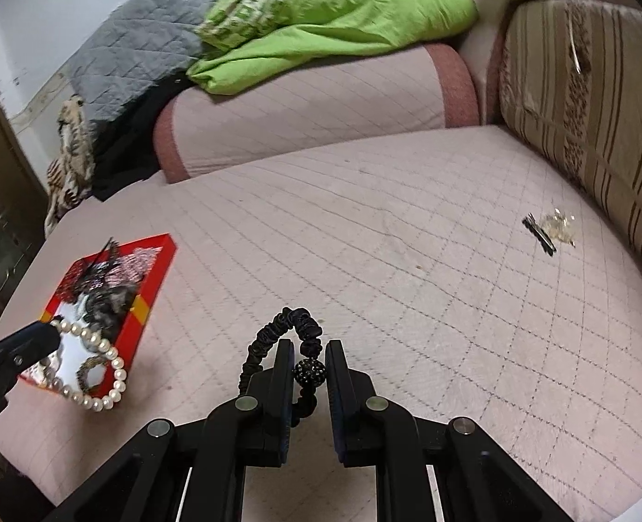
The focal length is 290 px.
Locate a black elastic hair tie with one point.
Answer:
(282, 328)

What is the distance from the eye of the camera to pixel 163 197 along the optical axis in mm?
566

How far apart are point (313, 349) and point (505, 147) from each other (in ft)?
1.779

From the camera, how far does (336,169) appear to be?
1.521 ft

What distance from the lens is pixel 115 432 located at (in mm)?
191

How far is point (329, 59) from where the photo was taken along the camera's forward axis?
507 mm

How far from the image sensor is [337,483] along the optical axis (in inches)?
6.00

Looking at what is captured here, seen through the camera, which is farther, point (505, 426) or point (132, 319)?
point (132, 319)

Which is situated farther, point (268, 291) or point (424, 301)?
point (268, 291)

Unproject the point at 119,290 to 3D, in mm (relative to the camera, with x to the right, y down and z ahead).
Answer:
(-232, 32, 269)

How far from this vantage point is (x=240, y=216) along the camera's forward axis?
0.418 m

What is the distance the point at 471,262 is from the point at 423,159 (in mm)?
243

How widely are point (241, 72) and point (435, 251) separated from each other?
0.519m

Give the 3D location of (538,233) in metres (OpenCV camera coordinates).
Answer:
(0.260, -0.035, 0.268)

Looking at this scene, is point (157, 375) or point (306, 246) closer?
point (157, 375)

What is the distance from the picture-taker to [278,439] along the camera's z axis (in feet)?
0.213

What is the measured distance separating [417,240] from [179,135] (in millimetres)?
592

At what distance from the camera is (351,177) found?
17.09 inches
